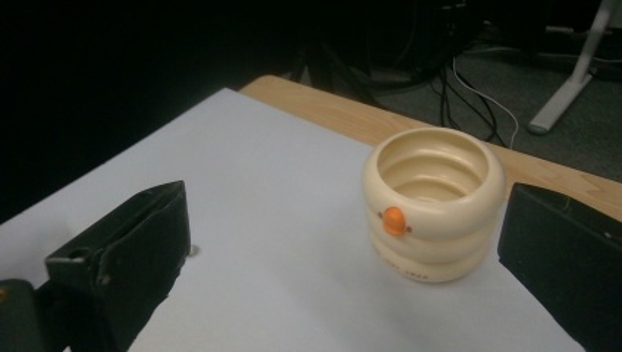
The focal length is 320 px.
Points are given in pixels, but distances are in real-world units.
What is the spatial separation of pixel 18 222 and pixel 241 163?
0.33 metres

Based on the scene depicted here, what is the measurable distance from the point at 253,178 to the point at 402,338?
254 mm

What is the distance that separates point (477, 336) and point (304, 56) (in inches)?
57.51

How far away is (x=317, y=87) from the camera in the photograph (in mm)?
1651

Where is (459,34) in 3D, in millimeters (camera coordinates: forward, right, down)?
(1612, 760, -719)

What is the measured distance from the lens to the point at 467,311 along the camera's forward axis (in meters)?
0.25

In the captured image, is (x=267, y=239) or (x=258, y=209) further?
(x=258, y=209)

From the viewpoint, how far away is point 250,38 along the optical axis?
3.818 feet

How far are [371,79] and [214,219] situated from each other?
1452 mm

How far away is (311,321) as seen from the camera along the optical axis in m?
0.27

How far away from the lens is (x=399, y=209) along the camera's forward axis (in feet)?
0.71

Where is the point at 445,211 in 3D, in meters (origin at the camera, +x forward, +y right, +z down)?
(0.209, 0.088, 0.024)

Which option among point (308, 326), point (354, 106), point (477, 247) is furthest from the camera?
point (354, 106)

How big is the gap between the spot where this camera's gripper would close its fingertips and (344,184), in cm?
26.5

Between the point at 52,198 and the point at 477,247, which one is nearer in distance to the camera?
the point at 477,247

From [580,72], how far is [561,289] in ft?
5.75

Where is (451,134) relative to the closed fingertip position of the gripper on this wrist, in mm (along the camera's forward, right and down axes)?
(145, 105, -40)

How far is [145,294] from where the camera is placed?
0.223 ft

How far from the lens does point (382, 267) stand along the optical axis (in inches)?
11.50

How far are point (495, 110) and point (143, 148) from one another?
1.40 metres

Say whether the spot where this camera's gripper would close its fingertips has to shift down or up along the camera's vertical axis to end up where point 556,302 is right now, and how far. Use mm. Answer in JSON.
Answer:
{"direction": "down", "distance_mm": 22}

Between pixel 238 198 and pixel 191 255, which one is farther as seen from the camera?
pixel 238 198

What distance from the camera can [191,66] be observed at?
0.90m

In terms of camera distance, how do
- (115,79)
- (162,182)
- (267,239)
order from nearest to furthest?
(267,239)
(162,182)
(115,79)

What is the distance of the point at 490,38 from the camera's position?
1787 mm

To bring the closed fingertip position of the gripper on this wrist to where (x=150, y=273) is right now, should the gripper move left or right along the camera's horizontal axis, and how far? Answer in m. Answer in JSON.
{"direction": "left", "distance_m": 0.044}

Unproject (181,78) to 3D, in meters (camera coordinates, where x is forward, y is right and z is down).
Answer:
(0.862, -0.351, -0.264)
